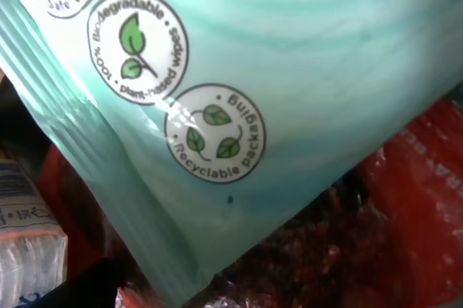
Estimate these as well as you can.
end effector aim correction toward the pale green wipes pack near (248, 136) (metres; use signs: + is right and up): [0.006, 0.057]
